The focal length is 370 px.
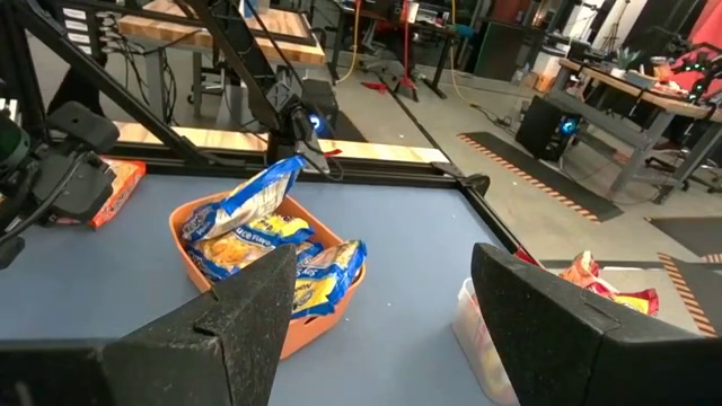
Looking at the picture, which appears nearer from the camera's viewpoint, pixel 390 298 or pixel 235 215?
pixel 235 215

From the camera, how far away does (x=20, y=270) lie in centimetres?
39.3

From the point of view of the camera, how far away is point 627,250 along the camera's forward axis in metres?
2.253

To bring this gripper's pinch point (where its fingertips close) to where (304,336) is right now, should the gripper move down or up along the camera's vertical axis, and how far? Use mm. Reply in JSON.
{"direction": "down", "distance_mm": 111}

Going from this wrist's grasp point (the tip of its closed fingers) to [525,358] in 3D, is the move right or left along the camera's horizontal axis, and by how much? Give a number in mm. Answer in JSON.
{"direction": "right", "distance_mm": 27}

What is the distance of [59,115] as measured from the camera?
1.265ft

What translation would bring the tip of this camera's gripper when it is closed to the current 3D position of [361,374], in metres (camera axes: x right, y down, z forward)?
(-0.007, 0.159, 0.267)

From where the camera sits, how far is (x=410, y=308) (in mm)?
466

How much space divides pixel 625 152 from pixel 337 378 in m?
3.493

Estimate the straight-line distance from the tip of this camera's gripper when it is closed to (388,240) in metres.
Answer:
0.466

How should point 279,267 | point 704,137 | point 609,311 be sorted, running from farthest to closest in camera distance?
point 704,137
point 279,267
point 609,311

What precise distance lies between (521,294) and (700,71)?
3537 mm

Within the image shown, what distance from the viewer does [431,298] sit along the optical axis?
0.487 m

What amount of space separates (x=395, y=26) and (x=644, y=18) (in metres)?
2.634

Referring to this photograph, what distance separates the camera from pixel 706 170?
3347 mm

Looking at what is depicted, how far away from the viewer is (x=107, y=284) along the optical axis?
1.316 ft

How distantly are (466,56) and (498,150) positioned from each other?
209.4 centimetres

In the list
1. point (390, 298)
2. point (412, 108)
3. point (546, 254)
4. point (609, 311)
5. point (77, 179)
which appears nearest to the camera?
point (609, 311)

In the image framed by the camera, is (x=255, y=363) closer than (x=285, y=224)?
Yes

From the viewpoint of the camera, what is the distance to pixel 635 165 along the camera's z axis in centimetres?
271.8

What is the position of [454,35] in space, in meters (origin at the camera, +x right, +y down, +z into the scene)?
(1.018, -1.753, 3.891)

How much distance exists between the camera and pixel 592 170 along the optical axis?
10.085 ft

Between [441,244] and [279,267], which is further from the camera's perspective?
[441,244]

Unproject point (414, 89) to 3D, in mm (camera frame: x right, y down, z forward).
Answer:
(588, -1159, 3838)

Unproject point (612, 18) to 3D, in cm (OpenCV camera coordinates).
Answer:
(271.5, -194.9, 389.9)

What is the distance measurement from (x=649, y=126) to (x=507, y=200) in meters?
1.235

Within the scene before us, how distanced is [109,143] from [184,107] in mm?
1932
